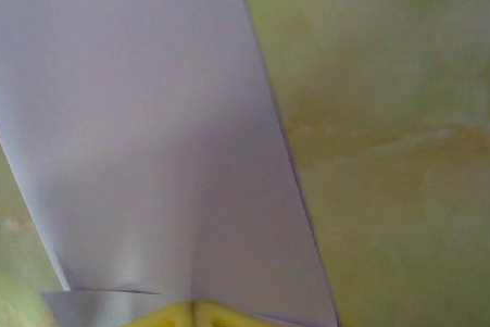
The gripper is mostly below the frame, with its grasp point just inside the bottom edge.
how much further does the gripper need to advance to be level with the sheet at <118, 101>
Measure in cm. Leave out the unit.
1.6
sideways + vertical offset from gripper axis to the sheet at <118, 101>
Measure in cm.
left by 1.6, up by 4.5
